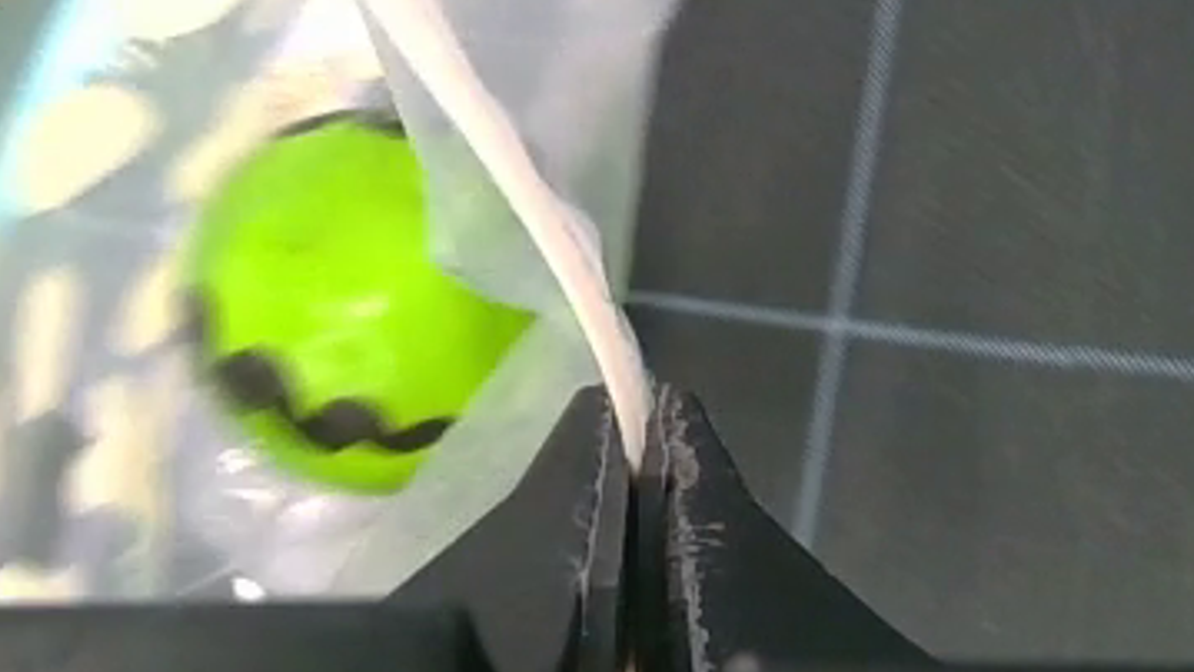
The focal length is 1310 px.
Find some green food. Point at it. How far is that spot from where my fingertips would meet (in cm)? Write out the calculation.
Where the fingertips would meet: pixel (635, 431), depth ≈ 14.9 cm
Green food: pixel (337, 311), depth ≈ 25.1 cm
Ahead = object depth - fingertip depth = 25.1 - 14.9 = 10.2 cm
Right of the fingertips ≈ -5.9 cm
Down from the fingertips ≈ -1.1 cm
Straight-line distance = sqrt(ahead^2 + right^2 + down^2) = sqrt(10.2^2 + (-5.9)^2 + (-1.1)^2) = 11.8 cm
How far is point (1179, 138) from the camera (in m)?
0.289
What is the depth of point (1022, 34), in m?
0.305
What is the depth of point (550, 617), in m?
0.083
